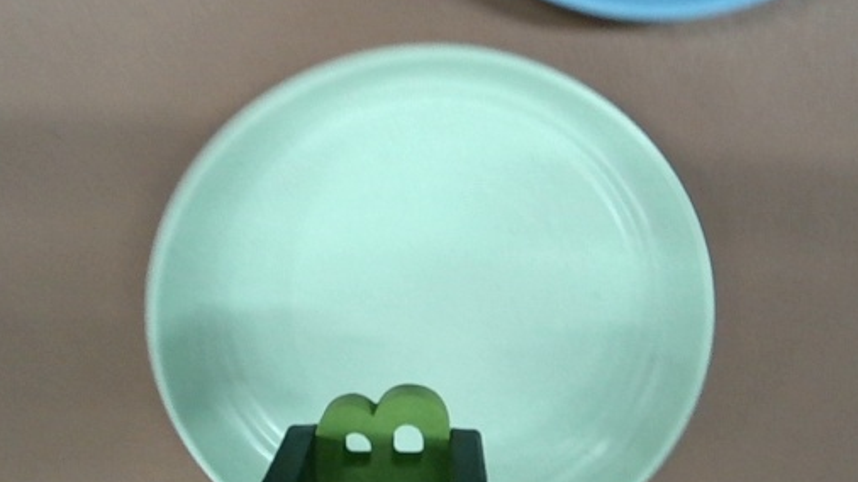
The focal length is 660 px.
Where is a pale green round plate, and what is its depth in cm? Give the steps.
Location: (446, 219)
Endpoints: (156, 241), (712, 318)
Size in pixels = √((712 − 156)² + (318 − 241)²) = 561 px
Real size ≈ 19.1 cm
Depth = focal length × real size / size in pixels = 660 × 19.1 / 561 = 22.5 cm
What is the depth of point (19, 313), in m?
0.25
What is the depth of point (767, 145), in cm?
24.1
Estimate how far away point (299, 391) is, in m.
0.26
